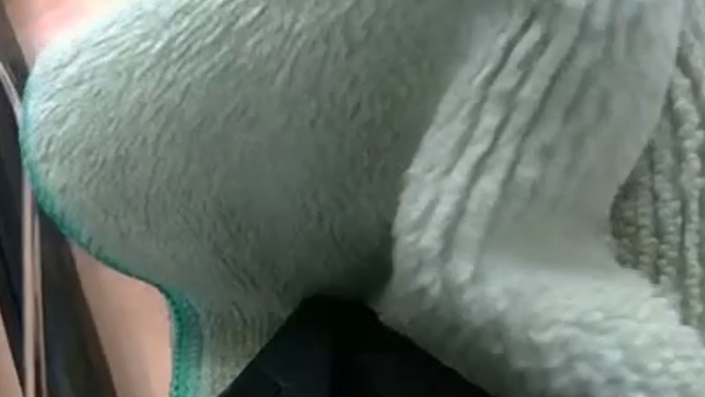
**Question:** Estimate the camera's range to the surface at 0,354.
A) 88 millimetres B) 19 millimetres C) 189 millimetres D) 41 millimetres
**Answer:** C)

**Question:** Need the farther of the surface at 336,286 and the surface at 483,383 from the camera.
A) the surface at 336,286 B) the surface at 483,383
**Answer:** A)

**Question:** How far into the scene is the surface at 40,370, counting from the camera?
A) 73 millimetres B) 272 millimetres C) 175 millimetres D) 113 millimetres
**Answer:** C)

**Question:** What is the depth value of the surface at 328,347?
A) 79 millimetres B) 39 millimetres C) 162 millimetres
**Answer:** A)

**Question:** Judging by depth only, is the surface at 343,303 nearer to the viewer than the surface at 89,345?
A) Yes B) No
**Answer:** A)

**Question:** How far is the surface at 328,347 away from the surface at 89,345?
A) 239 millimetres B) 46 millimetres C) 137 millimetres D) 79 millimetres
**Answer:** C)

